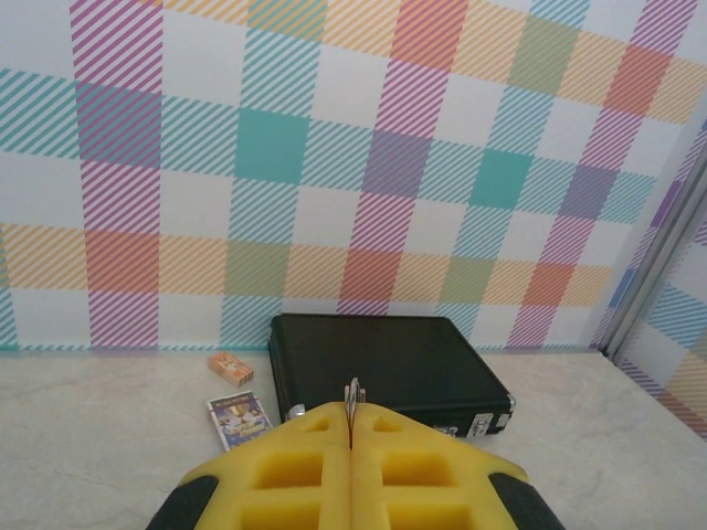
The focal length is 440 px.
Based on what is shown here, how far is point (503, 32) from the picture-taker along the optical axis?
0.564m

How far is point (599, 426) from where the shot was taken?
25.48 inches

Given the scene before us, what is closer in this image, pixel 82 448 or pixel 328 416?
pixel 328 416

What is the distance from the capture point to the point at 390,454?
0.071 meters

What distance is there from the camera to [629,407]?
0.703 meters

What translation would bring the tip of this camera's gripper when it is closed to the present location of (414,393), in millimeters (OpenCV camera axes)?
(82, 121, 440)

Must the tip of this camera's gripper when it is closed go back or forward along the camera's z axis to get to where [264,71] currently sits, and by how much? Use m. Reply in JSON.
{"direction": "forward", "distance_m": 0.420}

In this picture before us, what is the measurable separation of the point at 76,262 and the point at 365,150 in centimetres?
40.4

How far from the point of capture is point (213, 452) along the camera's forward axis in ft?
1.568

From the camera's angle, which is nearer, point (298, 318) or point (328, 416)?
point (328, 416)

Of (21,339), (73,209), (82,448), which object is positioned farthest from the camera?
(21,339)

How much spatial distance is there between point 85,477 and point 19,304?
268mm

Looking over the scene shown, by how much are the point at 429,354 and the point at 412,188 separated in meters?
0.241

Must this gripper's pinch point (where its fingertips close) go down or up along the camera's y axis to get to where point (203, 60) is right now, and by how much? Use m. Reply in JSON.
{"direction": "up", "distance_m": 0.271}

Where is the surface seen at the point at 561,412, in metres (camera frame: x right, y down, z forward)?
(0.329, 0.224, 0.660)

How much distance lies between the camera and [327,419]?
8.3cm

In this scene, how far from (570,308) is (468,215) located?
330 millimetres

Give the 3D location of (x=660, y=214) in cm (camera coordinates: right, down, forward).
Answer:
(57.3, -9.5, 78.6)

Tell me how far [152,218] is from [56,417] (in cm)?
25.4

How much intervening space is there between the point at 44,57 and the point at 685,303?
1.030 metres

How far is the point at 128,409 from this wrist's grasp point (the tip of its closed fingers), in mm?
508

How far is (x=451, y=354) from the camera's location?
24.58 inches

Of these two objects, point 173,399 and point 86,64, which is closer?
point 86,64

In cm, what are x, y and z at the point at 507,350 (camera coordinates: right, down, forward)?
(30.8, 16.2, 83.1)

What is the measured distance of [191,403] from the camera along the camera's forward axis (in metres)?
0.535

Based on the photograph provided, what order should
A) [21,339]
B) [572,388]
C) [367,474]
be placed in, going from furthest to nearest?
[572,388]
[21,339]
[367,474]

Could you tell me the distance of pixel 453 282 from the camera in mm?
728
